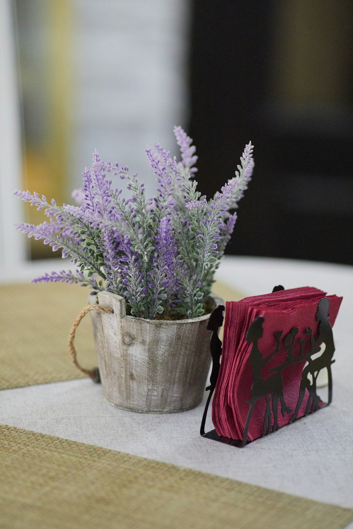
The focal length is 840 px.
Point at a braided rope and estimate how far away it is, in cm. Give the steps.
Position in the image: (71, 338)
Edges: (82, 372), (87, 305)
Apparent size = √((87 − 82)² + (372 − 305)²) = 67 px
True size ≈ 6.6 cm
Depth = focal length × true size / apparent size = 840 × 6.6 / 67 = 82.7 cm
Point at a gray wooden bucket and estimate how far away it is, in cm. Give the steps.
Position in the image: (150, 358)
Edges: (93, 328), (204, 386)
Apparent size = √((204 − 93)² + (386 − 328)²) = 125 px
True size ≈ 11.5 cm
Depth = focal length × true size / apparent size = 840 × 11.5 / 125 = 77.3 cm
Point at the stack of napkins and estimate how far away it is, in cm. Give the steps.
Position in the image: (255, 354)
Edges: (229, 437), (300, 287)
Apparent size = √((300 − 229)² + (437 − 287)²) = 166 px
True size ≈ 14.3 cm
Depth = focal length × true size / apparent size = 840 × 14.3 / 166 = 72.4 cm
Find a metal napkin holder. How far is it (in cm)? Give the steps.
Position in the image: (276, 371)
Edges: (200, 428), (331, 329)
Apparent size = √((331 − 200)² + (428 − 329)²) = 164 px
True size ≈ 14.5 cm
Depth = focal length × true size / apparent size = 840 × 14.5 / 164 = 74.3 cm
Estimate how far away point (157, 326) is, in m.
0.752
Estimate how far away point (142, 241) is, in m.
0.747
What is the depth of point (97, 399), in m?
0.818
